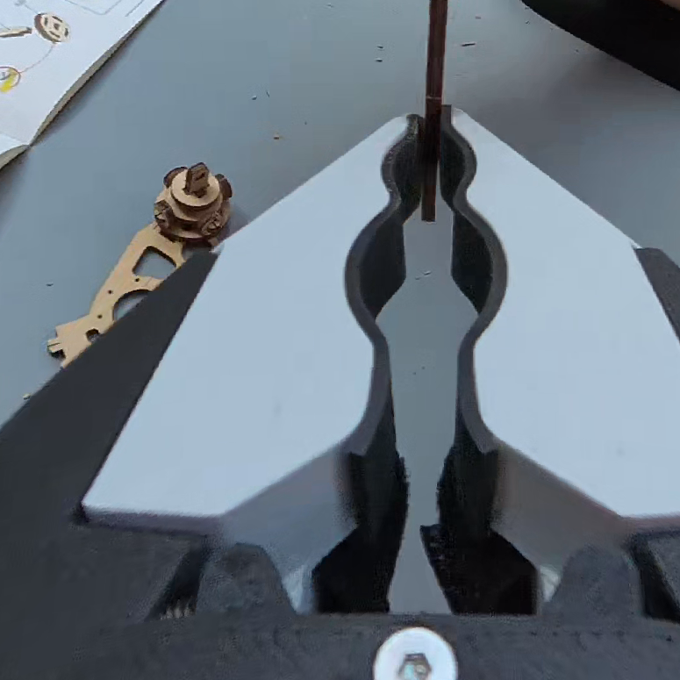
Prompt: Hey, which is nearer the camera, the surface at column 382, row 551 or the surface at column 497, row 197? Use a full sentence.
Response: Between the surface at column 497, row 197 and the surface at column 382, row 551, the nearer to the camera turns out to be the surface at column 497, row 197.

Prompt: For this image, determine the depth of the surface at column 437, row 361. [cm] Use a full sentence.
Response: From the viewpoint of this photo, the surface at column 437, row 361 is 24.7 centimetres away.

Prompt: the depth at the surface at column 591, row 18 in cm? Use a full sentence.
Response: From the lens, the surface at column 591, row 18 is about 33.1 centimetres away.

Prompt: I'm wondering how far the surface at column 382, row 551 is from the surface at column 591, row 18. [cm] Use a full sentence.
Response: The estimated distance from the surface at column 382, row 551 to the surface at column 591, row 18 is 27.9 centimetres.

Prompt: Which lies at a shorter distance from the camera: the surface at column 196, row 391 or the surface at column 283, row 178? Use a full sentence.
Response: For the surface at column 196, row 391 versus the surface at column 283, row 178, closer to the camera is the surface at column 196, row 391.

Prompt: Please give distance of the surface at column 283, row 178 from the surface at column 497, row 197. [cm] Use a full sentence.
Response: Going straight from the surface at column 283, row 178 to the surface at column 497, row 197 covers 17.3 centimetres.

